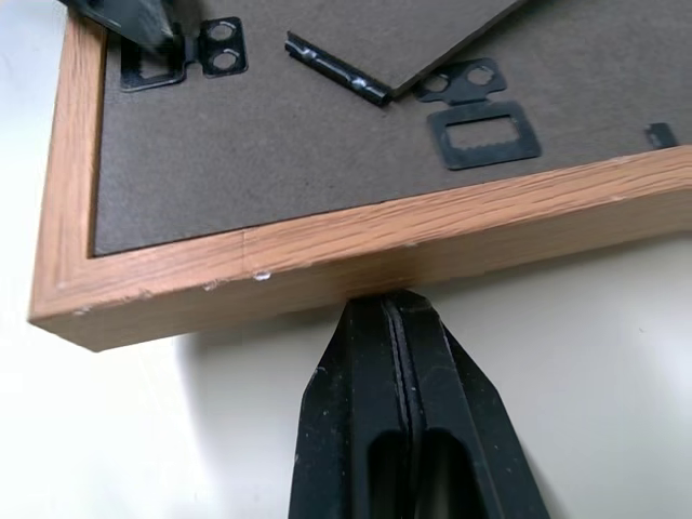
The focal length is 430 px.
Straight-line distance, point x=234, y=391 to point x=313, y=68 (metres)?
About 0.079 metres
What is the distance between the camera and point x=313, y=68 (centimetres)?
About 10.1 centimetres
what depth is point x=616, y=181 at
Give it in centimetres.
About 7.7 centimetres
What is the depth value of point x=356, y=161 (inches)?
About 3.3 inches
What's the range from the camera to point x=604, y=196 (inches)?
About 2.9 inches
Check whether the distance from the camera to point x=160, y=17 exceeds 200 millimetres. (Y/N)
N
